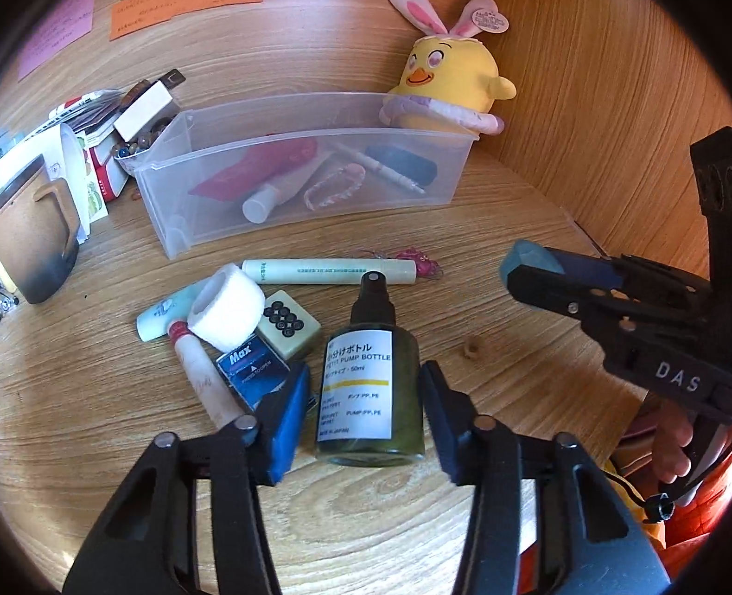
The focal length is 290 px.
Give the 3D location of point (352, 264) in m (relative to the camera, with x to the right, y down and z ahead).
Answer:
(-0.008, -0.020, 0.170)

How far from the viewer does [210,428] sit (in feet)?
0.367

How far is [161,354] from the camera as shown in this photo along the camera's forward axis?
0.432 feet

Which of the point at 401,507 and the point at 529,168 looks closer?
the point at 401,507

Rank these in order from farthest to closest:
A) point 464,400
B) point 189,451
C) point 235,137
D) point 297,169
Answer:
point 235,137, point 297,169, point 464,400, point 189,451

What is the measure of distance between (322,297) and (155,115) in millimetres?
292

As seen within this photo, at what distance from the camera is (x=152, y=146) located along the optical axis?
14.1 cm

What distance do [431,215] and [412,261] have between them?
8.6 centimetres

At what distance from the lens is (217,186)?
0.521ft

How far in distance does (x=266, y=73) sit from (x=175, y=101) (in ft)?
0.430

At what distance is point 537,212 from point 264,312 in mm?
308

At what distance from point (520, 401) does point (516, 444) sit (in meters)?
0.088

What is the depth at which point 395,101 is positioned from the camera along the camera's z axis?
288mm

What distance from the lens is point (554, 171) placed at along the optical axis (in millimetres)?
289

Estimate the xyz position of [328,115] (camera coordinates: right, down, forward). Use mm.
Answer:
(-44, -214, 284)

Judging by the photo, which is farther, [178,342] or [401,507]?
[178,342]

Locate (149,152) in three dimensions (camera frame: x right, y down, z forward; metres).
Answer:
(-0.148, -0.098, 0.133)

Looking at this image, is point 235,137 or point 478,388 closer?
point 478,388

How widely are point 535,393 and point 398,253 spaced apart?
0.131 m

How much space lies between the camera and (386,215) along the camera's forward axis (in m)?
0.233

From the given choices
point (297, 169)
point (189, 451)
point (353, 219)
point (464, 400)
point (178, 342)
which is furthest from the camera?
point (353, 219)

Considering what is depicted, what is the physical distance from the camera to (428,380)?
98 millimetres

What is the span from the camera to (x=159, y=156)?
14.7cm
